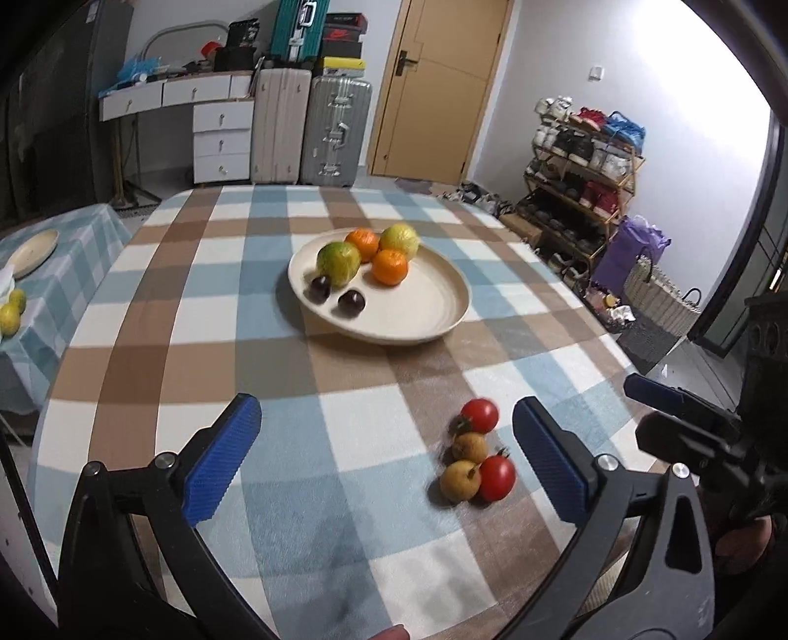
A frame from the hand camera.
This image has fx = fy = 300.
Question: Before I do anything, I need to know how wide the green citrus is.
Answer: 45 mm

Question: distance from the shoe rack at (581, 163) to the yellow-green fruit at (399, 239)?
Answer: 1500 mm

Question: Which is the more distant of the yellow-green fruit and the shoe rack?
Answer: the shoe rack

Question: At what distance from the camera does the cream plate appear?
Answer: 322 mm

